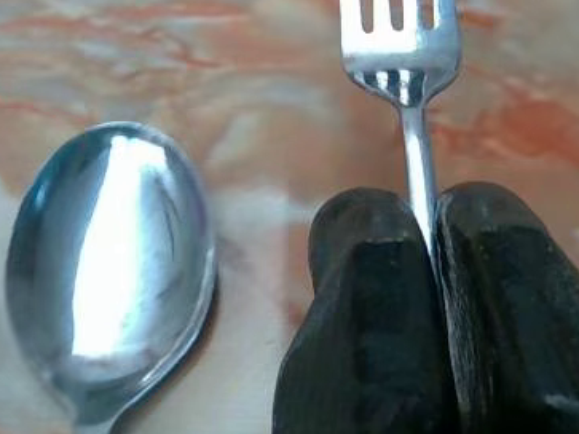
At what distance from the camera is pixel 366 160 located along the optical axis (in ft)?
0.53

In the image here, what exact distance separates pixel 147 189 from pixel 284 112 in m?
0.06

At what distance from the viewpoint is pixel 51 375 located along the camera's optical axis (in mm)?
119

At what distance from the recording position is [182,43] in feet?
0.63

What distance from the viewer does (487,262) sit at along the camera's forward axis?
68mm

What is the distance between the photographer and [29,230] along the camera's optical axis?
0.425ft

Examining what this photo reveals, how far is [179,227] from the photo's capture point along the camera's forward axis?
0.13m

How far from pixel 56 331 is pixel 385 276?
7.6 cm

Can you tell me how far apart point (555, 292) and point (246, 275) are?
0.08 m

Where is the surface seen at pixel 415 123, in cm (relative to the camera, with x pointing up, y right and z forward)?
(1.7, 2.3, 11.6)

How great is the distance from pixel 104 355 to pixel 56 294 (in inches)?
0.60

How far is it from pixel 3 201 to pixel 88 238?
0.134 ft

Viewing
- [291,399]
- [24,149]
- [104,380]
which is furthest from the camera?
[24,149]

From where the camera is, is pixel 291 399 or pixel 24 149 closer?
pixel 291 399

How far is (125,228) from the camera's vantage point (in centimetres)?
12.7

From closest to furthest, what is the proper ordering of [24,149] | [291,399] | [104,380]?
[291,399] < [104,380] < [24,149]

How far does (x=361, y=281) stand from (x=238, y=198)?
8.7cm

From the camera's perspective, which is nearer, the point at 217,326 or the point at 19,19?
the point at 217,326

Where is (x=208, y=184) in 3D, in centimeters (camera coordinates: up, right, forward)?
(0.8, -1.9, 15.5)

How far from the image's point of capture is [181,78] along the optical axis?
182mm

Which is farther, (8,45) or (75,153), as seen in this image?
(8,45)

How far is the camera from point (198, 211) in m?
0.13

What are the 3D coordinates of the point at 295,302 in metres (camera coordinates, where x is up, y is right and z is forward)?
(-0.018, 0.001, 0.134)
